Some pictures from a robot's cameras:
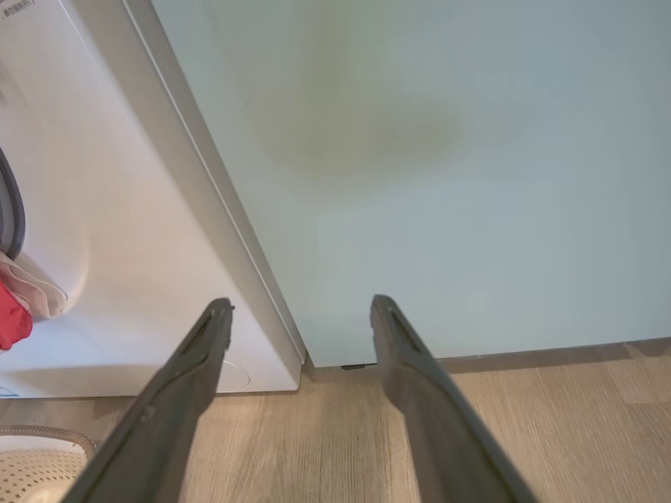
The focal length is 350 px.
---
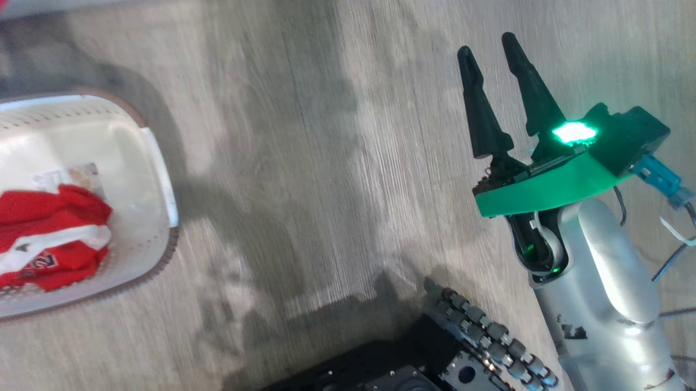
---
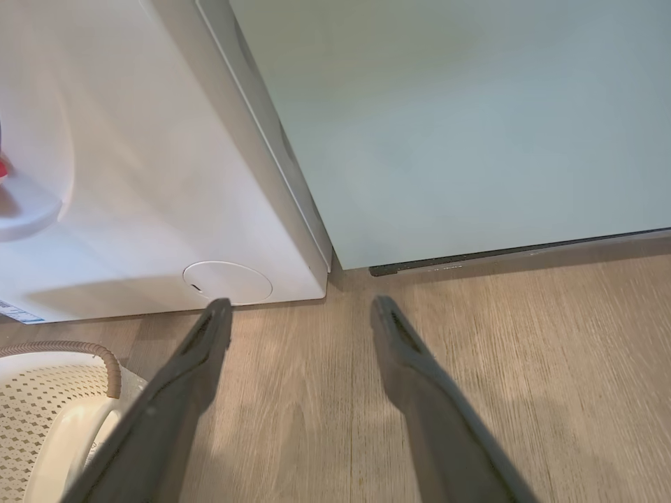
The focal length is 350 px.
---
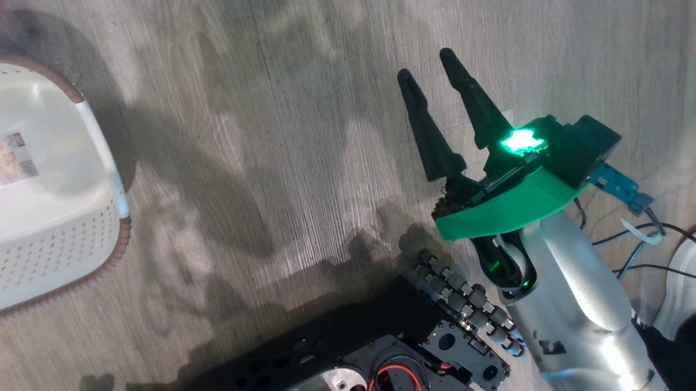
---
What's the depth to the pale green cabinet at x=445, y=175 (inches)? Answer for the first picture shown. about 9.2 inches
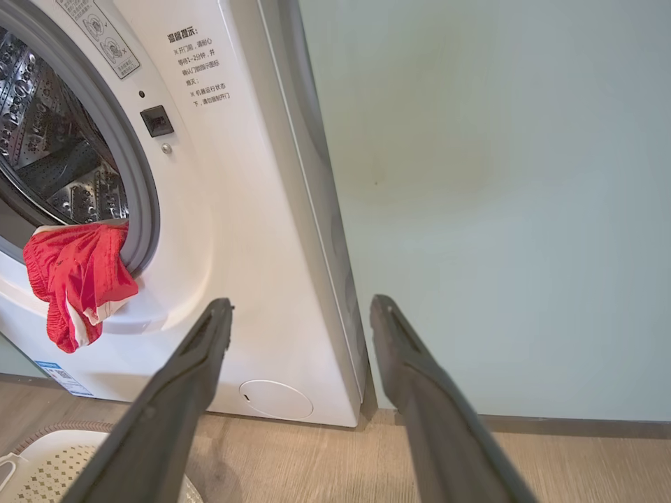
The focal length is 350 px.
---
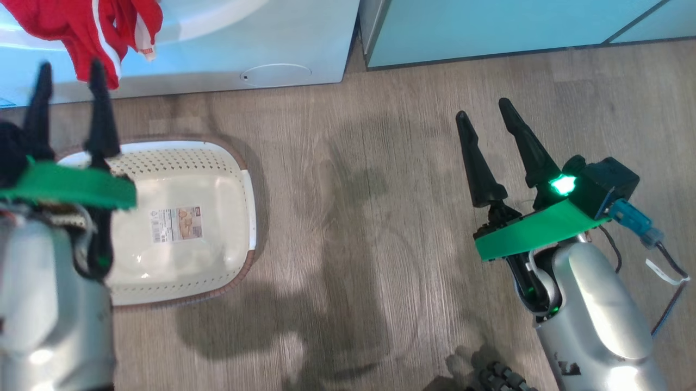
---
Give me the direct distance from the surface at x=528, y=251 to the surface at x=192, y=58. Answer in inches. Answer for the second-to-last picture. about 10.8 inches
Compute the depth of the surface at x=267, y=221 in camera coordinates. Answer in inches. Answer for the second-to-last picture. about 11.0 inches
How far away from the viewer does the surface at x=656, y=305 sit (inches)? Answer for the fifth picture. about 11.5 inches
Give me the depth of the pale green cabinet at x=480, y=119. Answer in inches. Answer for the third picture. about 9.0 inches
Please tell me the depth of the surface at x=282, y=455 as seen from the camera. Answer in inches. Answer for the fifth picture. about 19.9 inches
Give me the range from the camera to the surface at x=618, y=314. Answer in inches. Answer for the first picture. about 14.0 inches
